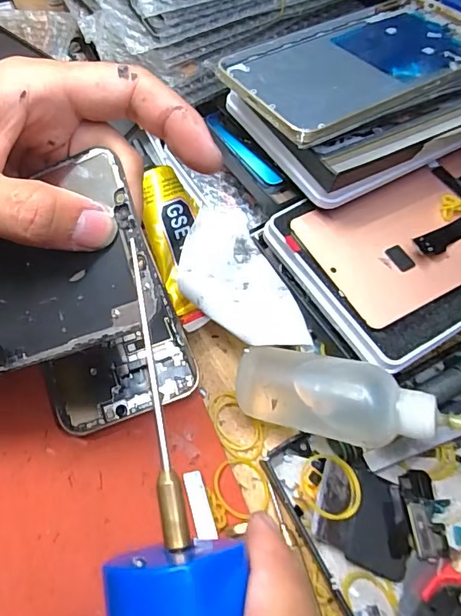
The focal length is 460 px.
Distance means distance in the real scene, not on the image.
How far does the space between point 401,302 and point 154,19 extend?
0.203 m

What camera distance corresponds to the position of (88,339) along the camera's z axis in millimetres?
178

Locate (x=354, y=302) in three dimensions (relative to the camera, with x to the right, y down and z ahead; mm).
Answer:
(60, -6, 254)

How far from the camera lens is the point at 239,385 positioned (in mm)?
252

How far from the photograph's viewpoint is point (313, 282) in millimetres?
262

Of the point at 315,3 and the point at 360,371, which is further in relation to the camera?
the point at 315,3

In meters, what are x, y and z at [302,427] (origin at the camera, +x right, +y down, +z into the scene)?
(0.031, 0.054, 0.247)

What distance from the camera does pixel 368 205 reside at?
0.915ft

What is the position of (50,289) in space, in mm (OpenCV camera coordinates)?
(-73, -8, 180)

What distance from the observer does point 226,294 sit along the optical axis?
0.894ft

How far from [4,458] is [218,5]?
0.275m

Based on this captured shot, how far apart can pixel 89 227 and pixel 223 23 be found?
7.04 inches

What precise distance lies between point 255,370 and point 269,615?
0.131m

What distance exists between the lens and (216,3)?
244mm

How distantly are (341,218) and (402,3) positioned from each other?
16.0 centimetres

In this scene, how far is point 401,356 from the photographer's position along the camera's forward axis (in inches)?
9.73

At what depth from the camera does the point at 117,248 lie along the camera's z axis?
0.175 m

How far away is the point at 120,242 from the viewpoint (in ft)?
0.573

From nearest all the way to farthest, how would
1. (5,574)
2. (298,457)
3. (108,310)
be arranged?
(108,310) < (5,574) < (298,457)

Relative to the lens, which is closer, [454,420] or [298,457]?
[454,420]

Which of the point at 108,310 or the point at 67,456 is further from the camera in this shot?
the point at 67,456

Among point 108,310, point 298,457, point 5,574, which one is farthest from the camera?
point 298,457

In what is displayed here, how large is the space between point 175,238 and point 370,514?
0.553 feet
